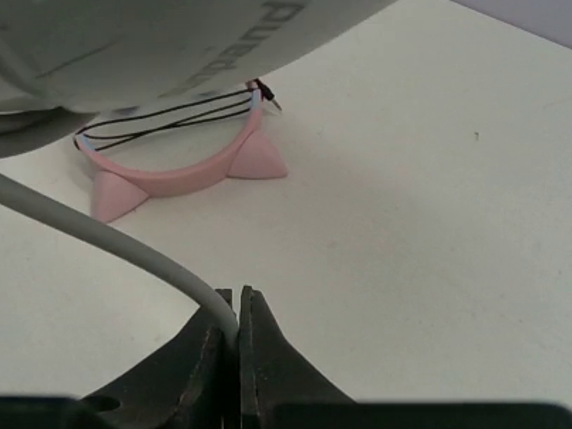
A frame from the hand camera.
Is the point at x=330, y=363 farther from the camera than the ear cup at x=258, y=159, or is it the other way around?
It's the ear cup at x=258, y=159.

the point at x=494, y=371 further than 50 centimetres from cam
no

Estimate depth: the point at x=129, y=339. (in cm)
It's about 39.5 centimetres away.

Estimate the camera's range to the point at x=14, y=346. (in cm)
Its depth is about 39.4 centimetres.

